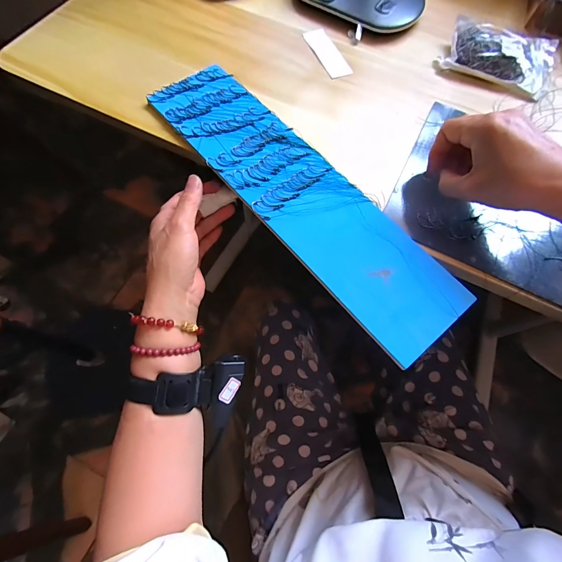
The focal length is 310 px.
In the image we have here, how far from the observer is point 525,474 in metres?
1.01

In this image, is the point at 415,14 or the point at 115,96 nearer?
the point at 115,96

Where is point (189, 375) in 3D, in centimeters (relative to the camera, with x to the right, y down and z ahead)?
(-8.4, 8.6, 28.2)

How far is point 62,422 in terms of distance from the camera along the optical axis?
90.9cm

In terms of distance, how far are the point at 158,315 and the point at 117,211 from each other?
1.12 metres

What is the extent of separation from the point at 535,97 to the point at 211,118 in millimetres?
405

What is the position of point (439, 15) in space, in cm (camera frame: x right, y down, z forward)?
(22.4, -37.5, 43.4)

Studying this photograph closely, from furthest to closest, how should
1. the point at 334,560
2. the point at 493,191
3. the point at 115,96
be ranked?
the point at 115,96
the point at 493,191
the point at 334,560

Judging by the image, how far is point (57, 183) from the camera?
3.901 feet

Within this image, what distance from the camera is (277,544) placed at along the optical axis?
1.281 ft

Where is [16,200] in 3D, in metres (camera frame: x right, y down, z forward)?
(-0.989, -0.301, 1.150)

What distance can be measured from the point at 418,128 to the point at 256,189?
216 millimetres

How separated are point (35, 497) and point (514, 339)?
1.61 meters

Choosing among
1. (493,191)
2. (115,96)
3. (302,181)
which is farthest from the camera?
(115,96)

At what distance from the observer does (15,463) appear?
0.90 metres

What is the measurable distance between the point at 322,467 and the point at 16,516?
0.95 metres

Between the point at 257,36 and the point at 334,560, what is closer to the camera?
the point at 334,560

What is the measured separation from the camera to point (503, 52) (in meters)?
0.38

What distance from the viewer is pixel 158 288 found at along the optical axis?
0.923 ft

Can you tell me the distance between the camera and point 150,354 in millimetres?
271

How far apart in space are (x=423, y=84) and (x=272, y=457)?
0.56 meters

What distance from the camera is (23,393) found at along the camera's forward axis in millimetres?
994

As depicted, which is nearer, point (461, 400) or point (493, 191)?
point (493, 191)
